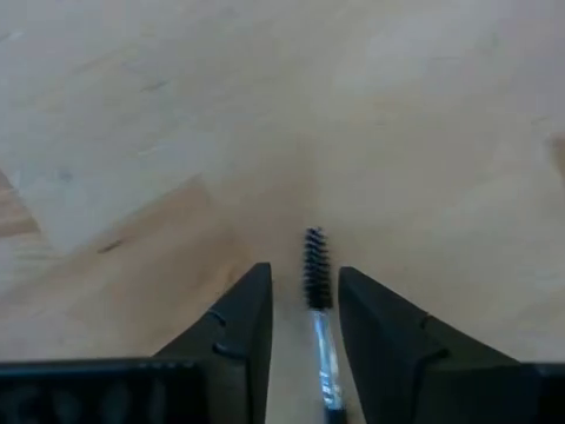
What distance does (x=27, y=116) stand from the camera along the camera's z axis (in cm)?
10.4

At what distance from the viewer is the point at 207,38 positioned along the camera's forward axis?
0.104 meters

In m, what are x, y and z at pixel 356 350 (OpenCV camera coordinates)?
(0.017, 0.032, 0.089)

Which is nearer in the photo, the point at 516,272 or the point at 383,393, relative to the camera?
the point at 383,393

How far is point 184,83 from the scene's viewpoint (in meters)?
0.105

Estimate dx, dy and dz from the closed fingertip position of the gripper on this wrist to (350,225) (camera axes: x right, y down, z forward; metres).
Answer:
(0.012, -0.016, 0.002)

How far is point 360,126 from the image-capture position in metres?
0.109

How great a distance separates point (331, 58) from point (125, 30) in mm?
57

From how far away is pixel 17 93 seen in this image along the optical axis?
4.05 inches

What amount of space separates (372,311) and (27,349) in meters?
0.101

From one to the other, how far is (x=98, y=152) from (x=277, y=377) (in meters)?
0.084

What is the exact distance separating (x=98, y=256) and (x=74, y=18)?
0.215ft

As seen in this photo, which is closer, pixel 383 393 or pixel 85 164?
pixel 383 393

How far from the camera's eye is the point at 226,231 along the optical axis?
11.0cm

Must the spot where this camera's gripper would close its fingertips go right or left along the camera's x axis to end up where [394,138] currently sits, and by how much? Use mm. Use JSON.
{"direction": "right", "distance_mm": 24}

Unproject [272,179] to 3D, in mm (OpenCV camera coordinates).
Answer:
(-3, -9, 109)

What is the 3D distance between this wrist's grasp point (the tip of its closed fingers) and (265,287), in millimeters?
24

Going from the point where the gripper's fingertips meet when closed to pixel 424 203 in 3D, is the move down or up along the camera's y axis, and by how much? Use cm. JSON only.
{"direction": "up", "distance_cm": 2.3}

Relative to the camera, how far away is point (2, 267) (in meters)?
0.107

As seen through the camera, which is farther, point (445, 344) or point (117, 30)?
point (117, 30)

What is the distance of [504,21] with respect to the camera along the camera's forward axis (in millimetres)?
108

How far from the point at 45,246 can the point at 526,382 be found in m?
0.116

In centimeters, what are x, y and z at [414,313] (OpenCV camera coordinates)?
(2.6, 2.0, 7.6)

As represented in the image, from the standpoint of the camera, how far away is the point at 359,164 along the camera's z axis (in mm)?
110

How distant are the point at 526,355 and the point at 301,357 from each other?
7.0cm
